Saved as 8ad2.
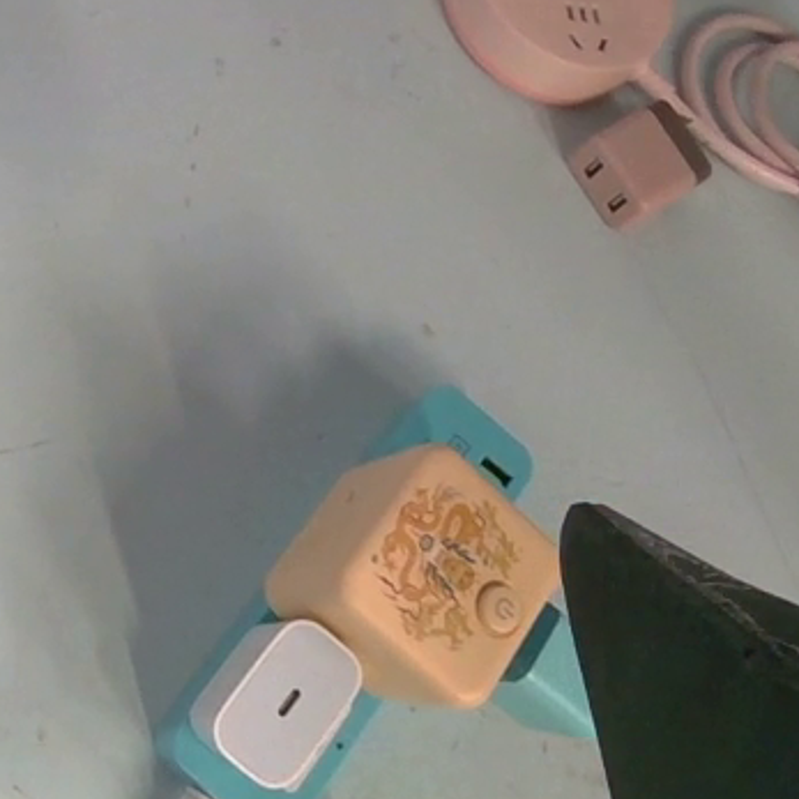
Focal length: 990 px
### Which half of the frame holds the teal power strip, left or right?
right

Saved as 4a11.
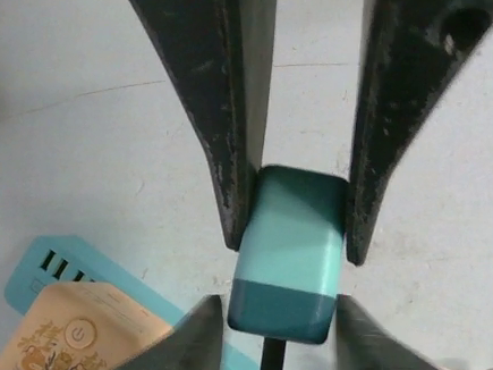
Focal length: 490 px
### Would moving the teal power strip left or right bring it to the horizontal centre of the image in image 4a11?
right

